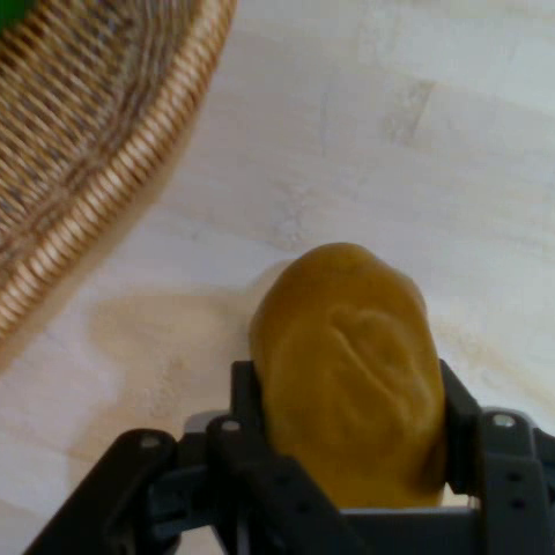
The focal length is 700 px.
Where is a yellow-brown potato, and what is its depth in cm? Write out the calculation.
Location: (348, 369)
Opposite edges: (262, 401), (438, 361)
Apparent span = sqrt((438 - 262)^2 + (401 - 361)^2) = 180 px
Actual span: about 4.1 cm
Distance from the camera = focal length * actual span / apparent span = 700 * 4.1 / 180 = 15.9 cm
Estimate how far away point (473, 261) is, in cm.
24.3
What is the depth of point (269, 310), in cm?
18.1
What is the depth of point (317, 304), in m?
0.169
